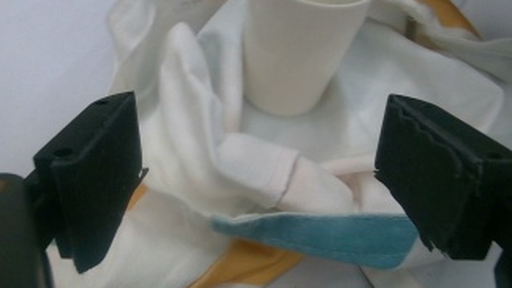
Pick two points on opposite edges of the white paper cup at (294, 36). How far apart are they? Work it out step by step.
Real span: about 6.8 cm
Endpoints: (242, 36), (354, 36)
Apparent span = 354 - 242 = 112 px
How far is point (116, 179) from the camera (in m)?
0.092
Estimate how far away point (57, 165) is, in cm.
7.2
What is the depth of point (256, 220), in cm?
15.1
